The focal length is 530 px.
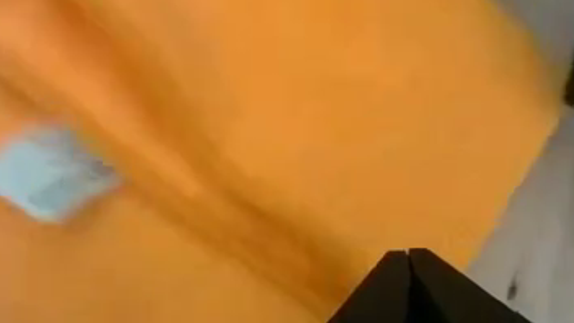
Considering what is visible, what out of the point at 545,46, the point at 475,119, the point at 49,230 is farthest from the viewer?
the point at 545,46

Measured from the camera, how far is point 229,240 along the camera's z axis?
13.6cm

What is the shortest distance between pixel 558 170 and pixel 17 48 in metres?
0.164

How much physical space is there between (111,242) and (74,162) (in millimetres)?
22

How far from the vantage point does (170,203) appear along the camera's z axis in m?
0.136

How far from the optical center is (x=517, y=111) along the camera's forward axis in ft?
0.512

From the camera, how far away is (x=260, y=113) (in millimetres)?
143

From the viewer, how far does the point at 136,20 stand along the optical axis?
5.55 inches

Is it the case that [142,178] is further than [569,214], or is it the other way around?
[569,214]

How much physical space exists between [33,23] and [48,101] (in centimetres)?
2.1

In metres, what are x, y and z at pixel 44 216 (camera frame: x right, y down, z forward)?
(-0.056, 0.013, 0.131)

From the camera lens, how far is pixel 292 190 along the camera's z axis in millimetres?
138

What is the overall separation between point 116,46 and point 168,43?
0.042 feet

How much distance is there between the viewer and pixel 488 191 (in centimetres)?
14.7

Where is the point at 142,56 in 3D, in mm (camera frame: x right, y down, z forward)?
(-36, -26, 140)

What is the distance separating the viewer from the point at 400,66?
154 mm

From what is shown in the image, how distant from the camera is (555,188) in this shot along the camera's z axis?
0.168 m

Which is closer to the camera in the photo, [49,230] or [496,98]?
[49,230]

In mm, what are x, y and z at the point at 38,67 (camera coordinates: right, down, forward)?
(-60, -23, 138)

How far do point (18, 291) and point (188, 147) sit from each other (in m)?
0.050

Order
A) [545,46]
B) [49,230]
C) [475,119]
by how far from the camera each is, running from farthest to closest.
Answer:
[545,46]
[475,119]
[49,230]

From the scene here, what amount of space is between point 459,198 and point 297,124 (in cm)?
5.0

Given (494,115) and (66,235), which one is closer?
(66,235)
